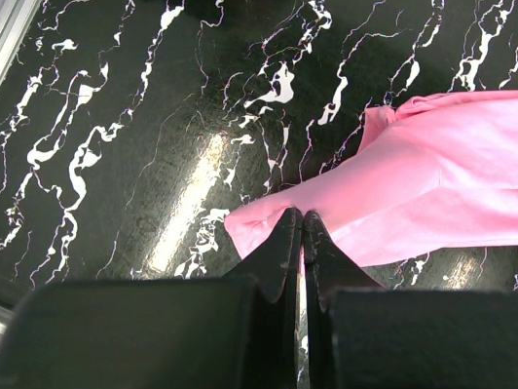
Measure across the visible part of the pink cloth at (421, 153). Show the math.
Actual size ≈ 14.4 cm
Opposite edges: (416, 97), (431, 250)
Size in pixels = √((431 − 416)² + (250 − 97)²) = 154 px
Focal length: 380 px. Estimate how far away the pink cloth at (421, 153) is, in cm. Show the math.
Distance from the camera = focal length × actual size ÷ size in pixels = 380 × 14.4 ÷ 154 = 35.5 cm
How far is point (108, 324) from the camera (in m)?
0.032
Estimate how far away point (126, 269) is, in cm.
37.2
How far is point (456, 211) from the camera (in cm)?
34.6
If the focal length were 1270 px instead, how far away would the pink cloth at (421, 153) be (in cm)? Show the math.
Distance from the camera = focal length × actual size ÷ size in pixels = 1270 × 14.4 ÷ 154 = 118.8 cm
